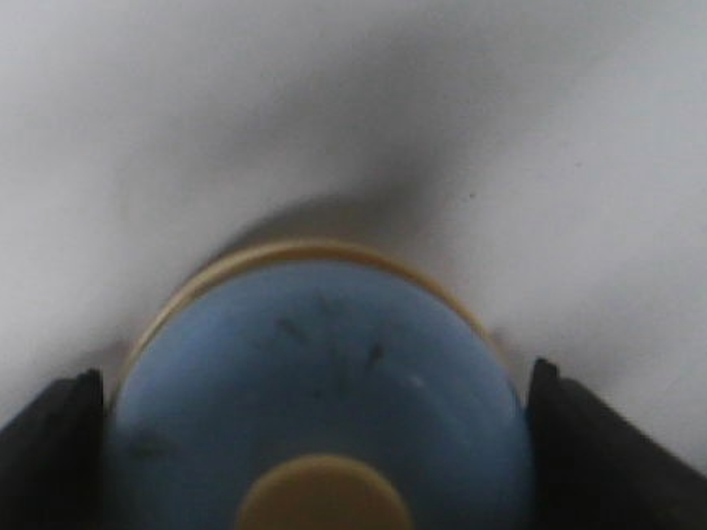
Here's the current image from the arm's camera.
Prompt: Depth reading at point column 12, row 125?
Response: ~13.1 centimetres.

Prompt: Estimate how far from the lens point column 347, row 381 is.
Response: ~9.1 centimetres.

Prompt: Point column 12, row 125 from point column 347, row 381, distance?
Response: ~7.8 centimetres.

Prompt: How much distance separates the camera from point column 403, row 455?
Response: ~9.0 centimetres.

